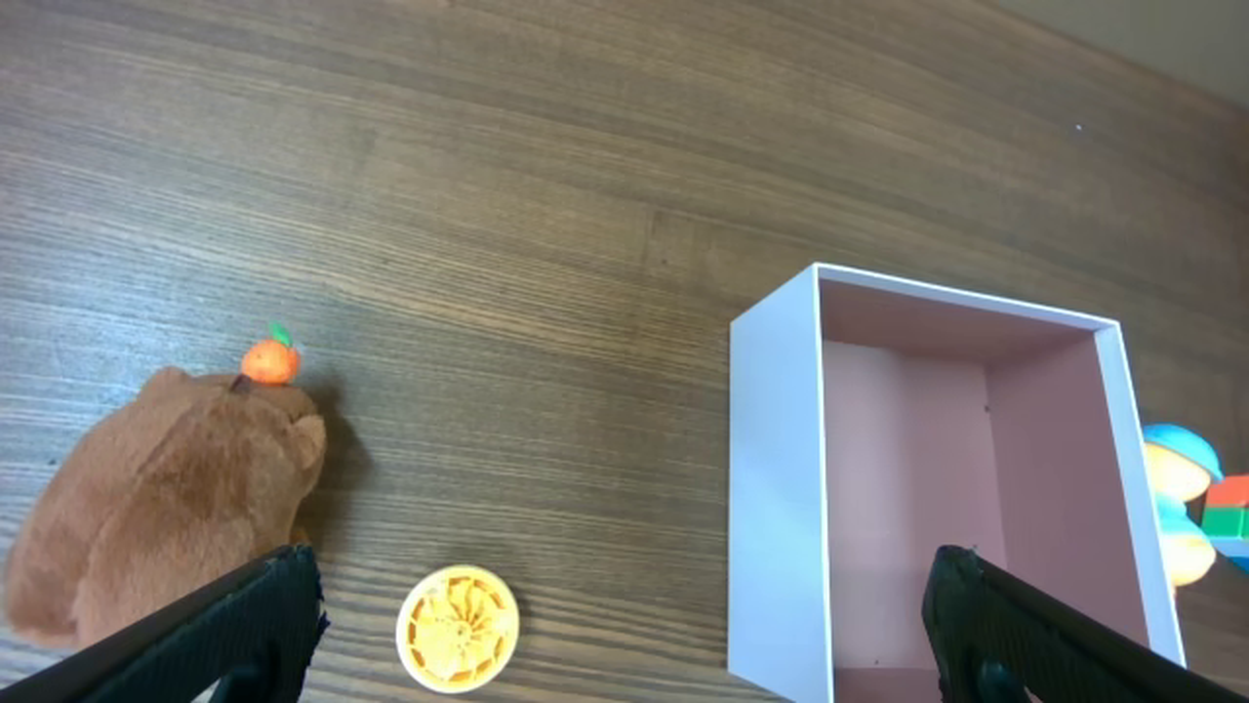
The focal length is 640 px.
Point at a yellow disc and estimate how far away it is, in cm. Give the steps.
Position in the image: (457, 627)
Endpoints: (397, 628), (518, 628)
Size in pixels = 518 - 397 = 121 px
Physical size: about 5.1 cm
Depth = focal length * physical size / size in pixels = 640 * 5.1 / 121 = 27.0 cm
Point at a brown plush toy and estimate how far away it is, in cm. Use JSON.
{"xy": [180, 487], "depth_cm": 20.8}
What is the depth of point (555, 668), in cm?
29.9
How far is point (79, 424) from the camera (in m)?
0.273
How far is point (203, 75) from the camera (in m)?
0.331
